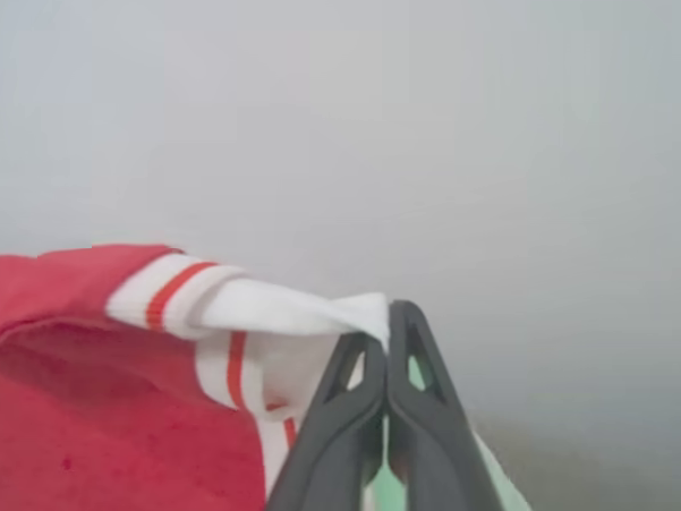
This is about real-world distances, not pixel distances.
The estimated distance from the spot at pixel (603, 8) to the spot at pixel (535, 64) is 5 centimeters.
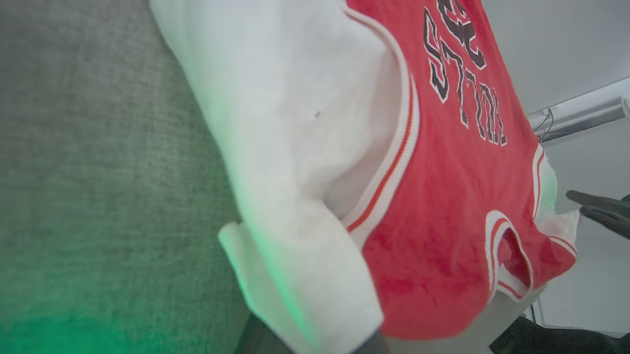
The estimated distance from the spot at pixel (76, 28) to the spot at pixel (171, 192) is 5 centimeters.
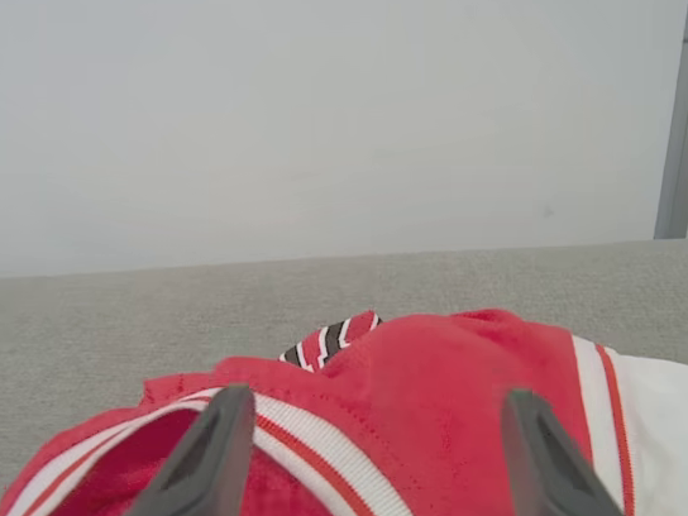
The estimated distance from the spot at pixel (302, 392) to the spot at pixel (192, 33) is 43 centimeters.
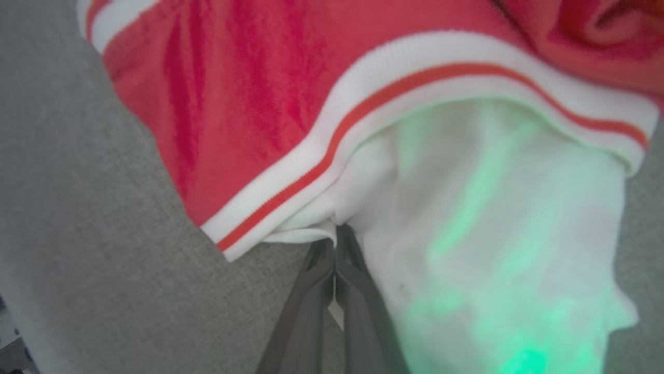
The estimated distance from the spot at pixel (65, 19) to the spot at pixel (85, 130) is 4 centimeters.
